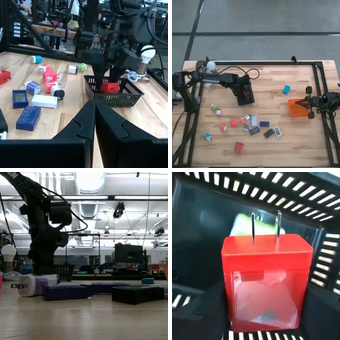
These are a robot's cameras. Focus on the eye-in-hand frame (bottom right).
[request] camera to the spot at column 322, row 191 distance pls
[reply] 0.090 meters
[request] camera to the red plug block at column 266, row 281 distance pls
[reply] 0.077 meters
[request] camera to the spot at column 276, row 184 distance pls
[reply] 0.093 meters
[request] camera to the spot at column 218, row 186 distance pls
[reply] 0.113 meters
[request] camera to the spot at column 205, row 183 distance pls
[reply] 0.114 meters
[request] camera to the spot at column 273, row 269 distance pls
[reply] 0.075 meters
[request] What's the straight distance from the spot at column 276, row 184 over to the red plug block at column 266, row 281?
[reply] 0.059 meters
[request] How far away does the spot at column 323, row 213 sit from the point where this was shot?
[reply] 0.118 meters
